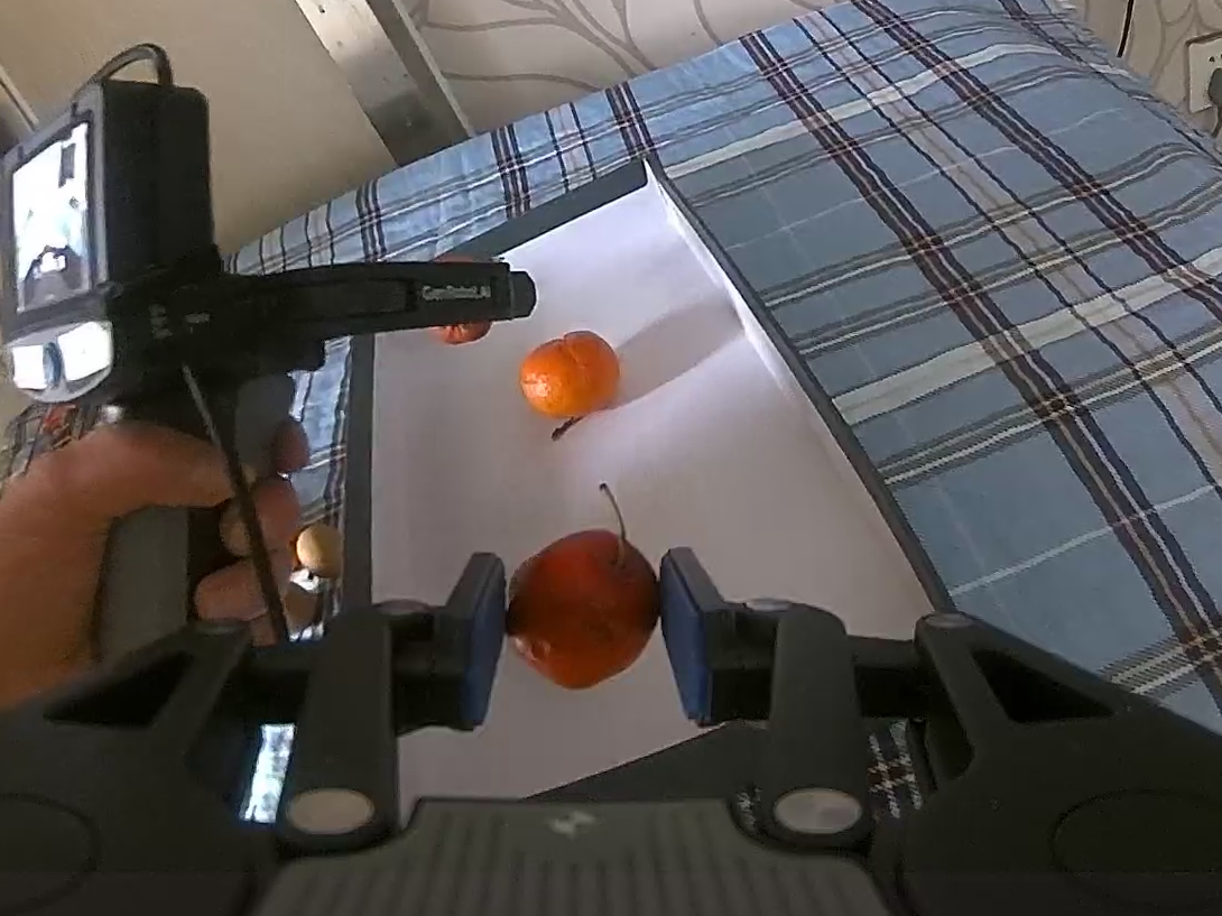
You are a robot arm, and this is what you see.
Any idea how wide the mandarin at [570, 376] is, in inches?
It's about 1.6 inches across.
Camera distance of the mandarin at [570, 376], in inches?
Depth: 13.1 inches.
